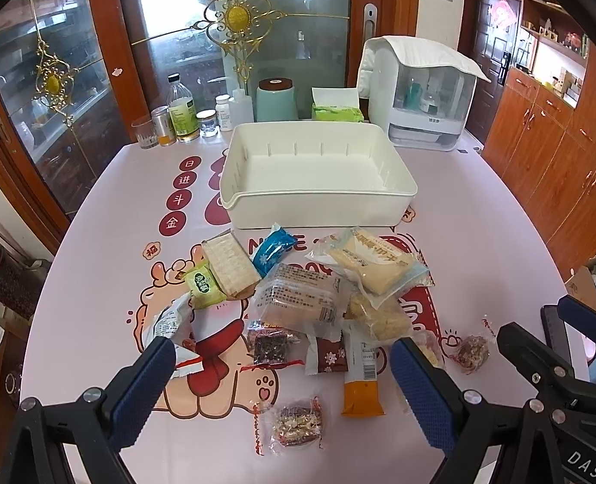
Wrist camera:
### Is the spot at pixel column 282, row 449 further back in the scene than the spot at pixel column 442, row 71? Format: JSON
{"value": false}

### What's the length of the vector from the spot at pixel column 138, row 184 to the spot at pixel column 442, row 71 in centimeters? Format: JSON
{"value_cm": 78}

### Going by depth from the camera, is the spot at pixel column 135, row 103 the nearer one relative to the spot at pixel column 375, row 194? Format: JSON
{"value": false}

### What's farther from the viewpoint: the spot at pixel column 138, row 184 or the spot at pixel column 170, row 334? Format: JSON
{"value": "spot at pixel column 138, row 184"}

### How far is the spot at pixel column 170, row 185 from me, looking through this camera in centimeters? Format: JSON
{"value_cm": 53}

### If you measured straight from the spot at pixel column 170, row 334 to the spot at pixel column 282, row 449 with a ruler, what would you get in centimeters? Format: JSON
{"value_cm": 19}

